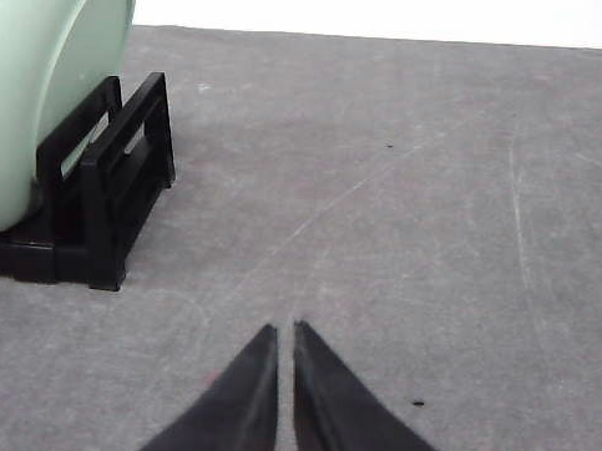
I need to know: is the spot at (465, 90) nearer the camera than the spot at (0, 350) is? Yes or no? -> No.
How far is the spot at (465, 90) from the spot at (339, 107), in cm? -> 13.5
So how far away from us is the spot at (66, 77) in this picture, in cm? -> 27.4
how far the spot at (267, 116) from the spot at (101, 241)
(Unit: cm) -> 23.4
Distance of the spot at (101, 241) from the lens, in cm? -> 28.2
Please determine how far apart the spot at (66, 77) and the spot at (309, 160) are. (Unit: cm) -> 19.3
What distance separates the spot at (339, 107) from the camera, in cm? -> 50.0
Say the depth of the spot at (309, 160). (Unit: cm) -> 42.1
